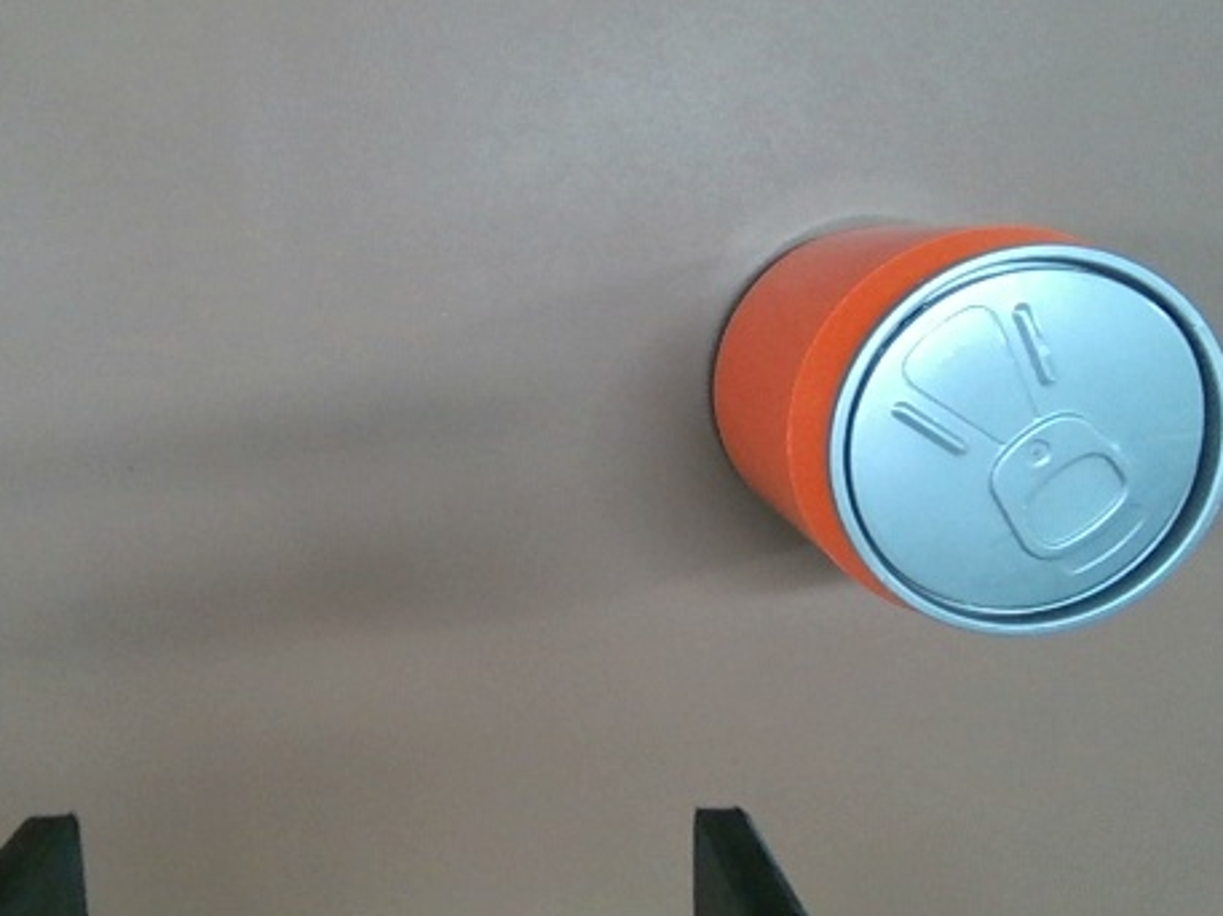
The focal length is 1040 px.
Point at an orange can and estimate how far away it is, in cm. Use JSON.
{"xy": [991, 411], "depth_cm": 41.9}
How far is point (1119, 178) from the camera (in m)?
0.59
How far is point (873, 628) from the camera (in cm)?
65.0
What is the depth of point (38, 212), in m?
0.62
